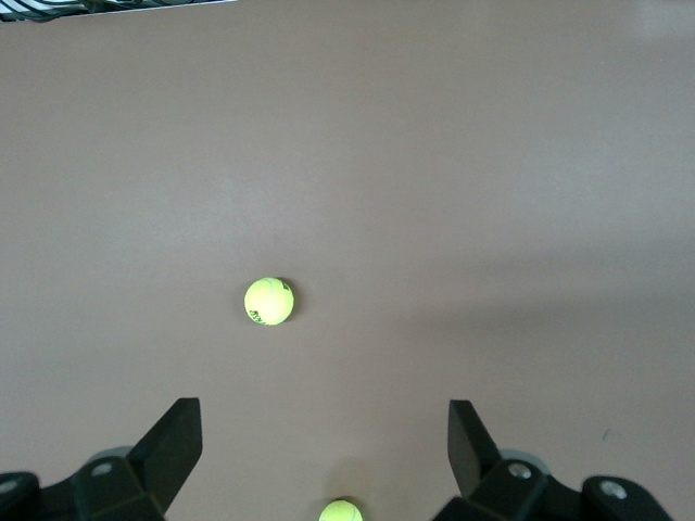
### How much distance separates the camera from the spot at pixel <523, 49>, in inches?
Measured from the camera, the spot at pixel <523, 49> is 23.5 in away.

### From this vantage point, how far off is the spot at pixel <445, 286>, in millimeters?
The spot at pixel <445, 286> appears at a camera distance of 627 mm.

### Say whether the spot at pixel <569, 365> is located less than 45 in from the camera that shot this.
yes

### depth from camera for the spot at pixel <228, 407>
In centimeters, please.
The z-distance from the camera to the spot at pixel <228, 407> is 65.5 cm.

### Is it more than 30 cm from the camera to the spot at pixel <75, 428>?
yes

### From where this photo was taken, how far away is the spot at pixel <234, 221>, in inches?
The estimated depth of the spot at pixel <234, 221> from the camera is 24.8 in.

